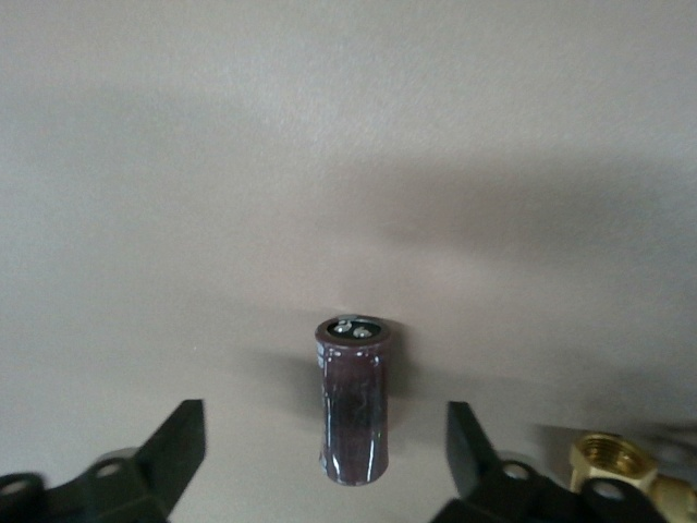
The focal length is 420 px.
What's the z-distance of the brass valve from the camera in m? Return JSON. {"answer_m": 0.156}
What is the length of the dark brown cylindrical electrolytic capacitor at its widest or tallest, whichever is longer in m? Return JSON. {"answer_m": 0.067}
How wide must the gripper open to fit around the dark brown cylindrical electrolytic capacitor in m? Return JSON. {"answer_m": 0.024}
